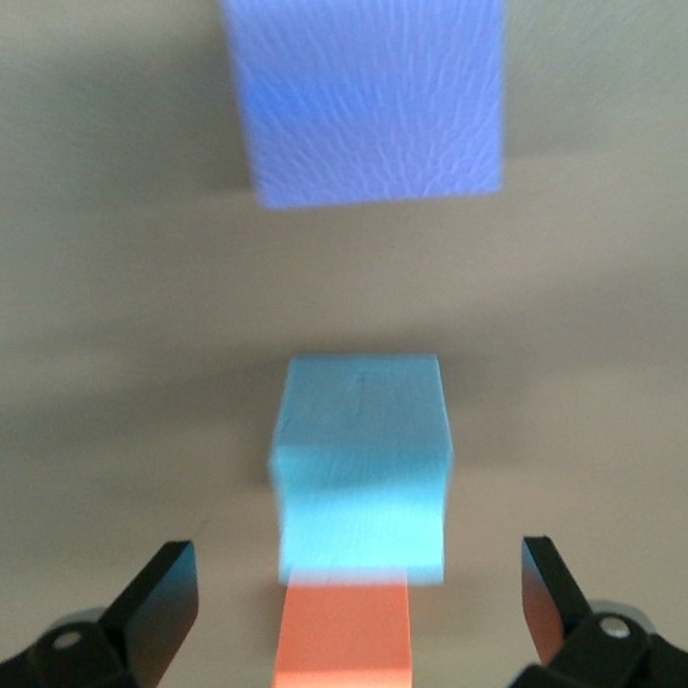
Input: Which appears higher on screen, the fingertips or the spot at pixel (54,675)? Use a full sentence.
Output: In the 2D image, the fingertips appear higher than the spot at pixel (54,675).
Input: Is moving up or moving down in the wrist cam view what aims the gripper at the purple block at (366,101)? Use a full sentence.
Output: Shift up, then it points at the purple block at (366,101).
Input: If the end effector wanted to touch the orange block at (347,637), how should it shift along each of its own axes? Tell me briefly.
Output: Go 0.012 metres left, 0.090 metres down and 0.090 metres forward.
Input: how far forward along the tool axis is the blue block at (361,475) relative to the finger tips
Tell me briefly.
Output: 0.018 metres ahead.
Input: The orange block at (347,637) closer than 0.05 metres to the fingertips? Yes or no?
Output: No.
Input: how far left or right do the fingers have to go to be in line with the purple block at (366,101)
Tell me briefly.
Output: Something like 0.004 metres right.
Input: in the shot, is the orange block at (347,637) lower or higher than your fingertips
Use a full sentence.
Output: In the shot, the orange block at (347,637) appears lower than the fingertips.
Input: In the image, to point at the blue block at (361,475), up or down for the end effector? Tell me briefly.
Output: Looks like up.
